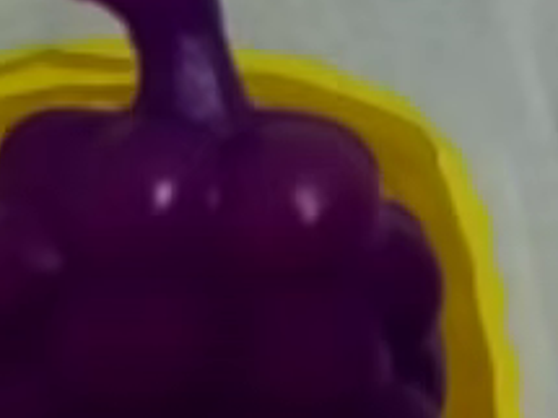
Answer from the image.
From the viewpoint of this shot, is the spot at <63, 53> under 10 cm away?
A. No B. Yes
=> A.
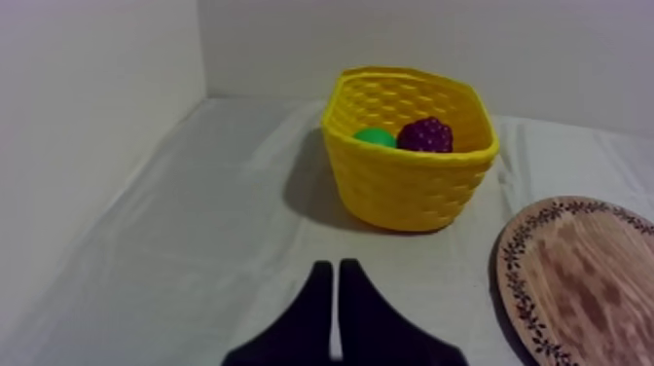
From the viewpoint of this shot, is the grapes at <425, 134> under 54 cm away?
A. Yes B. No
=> A.
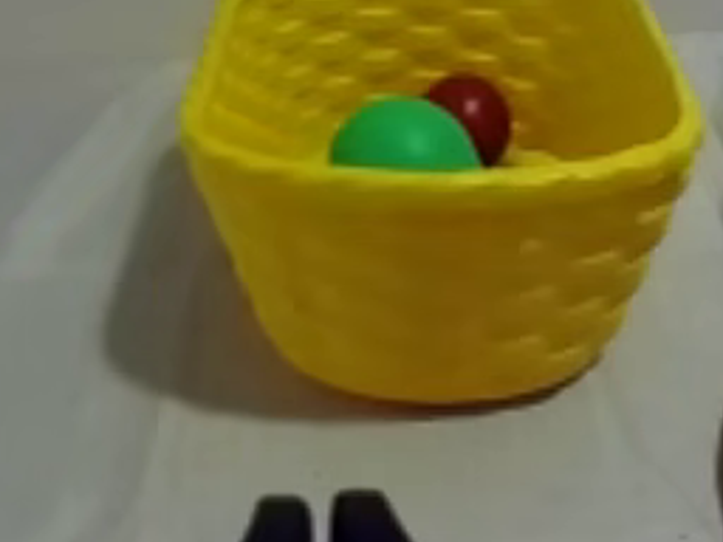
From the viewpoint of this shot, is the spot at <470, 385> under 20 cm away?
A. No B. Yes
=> A.
